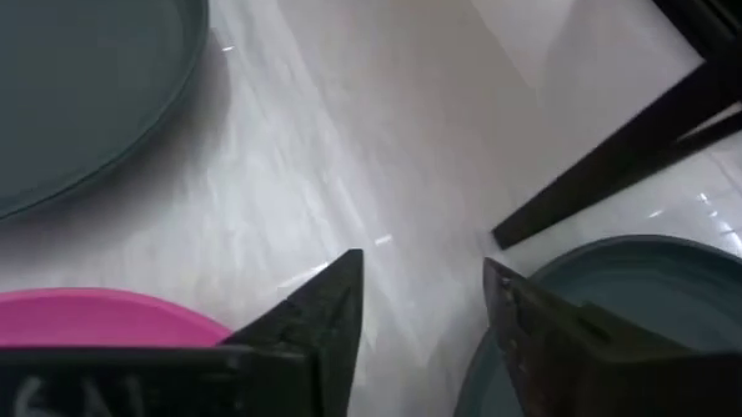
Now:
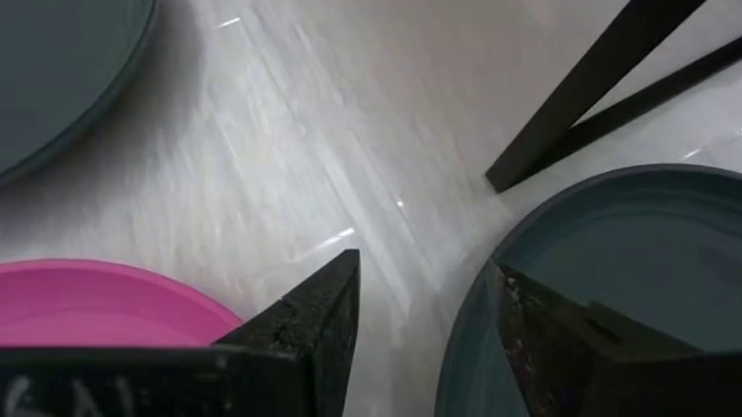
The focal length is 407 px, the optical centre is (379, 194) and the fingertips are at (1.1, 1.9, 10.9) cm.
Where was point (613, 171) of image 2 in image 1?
[608, 238]
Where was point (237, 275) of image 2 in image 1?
[253, 308]
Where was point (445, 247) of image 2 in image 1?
[452, 297]
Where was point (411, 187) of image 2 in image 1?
[421, 238]
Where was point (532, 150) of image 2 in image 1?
[540, 215]
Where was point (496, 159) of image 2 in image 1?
[505, 218]
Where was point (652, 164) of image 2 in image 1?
[640, 234]
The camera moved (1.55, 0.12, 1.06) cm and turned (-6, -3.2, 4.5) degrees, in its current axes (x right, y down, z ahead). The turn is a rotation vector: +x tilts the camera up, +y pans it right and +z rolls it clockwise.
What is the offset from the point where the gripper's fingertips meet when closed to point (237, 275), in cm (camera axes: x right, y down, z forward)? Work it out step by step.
Same point in image 1: (253, 308)
Lens distortion: small
Corrected for the turn = (253, 308) rotated by (6, 3.2, -4.5) degrees = (287, 270)
Parallax in x = 287 − 237 = 50 px
Pixels from centre = 287 − 379 = -92 px
Depth = (focal length × move right − pixels from centre × move ahead) / parallax = (407 × 1.55 − (-92) × 1.06) / 50 = (630.85 − (-97.52)) / 50 = 728.37 / 50 = 14.6 cm
Right of the camera = (x − centre x) × depth / focal length = (237 − 379) × 14.6 / 407 = -5.1 cm
Down from the camera = (y − centre y) × depth / focal length = (275 − 194) × 14.6 / 407 = 2.9 cm
From the fingertips = (right, down, depth) − fingertips = (-5.1, 2.9, 14.6) − (1.1, 1.9, 10.9) = (-6.2, 1.0, 3.7) cm
Between the fingers? no
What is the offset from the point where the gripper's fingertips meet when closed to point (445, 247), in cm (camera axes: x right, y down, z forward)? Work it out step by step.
Same point in image 1: (452, 297)
Lens distortion: small
Corrected for the turn = (452, 297) rotated by (6, 3.2, -4.5) degrees = (480, 247)
Parallax in x = 480 − 445 = 35 px
Pixels from centre = 480 − 379 = 101 px
Depth = (focal length × move right − pixels from centre × move ahead) / parallax = (407 × 1.55 − 101 × 1.06) / 35 = (630.85 − 107.06) / 35 = 523.79 / 35 = 15.0 cm
Right of the camera = (x − centre x) × depth / focal length = (445 − 379) × 15.0 / 407 = 2.4 cm
Down from the camera = (y − centre y) × depth / focal length = (247 − 194) × 15.0 / 407 = 2.0 cm
From the fingertips = (right, down, depth) − fingertips = (2.4, 2.0, 15.0) − (1.1, 1.9, 10.9) = (1.3, 0.1, 4.1) cm
Between the fingers? no
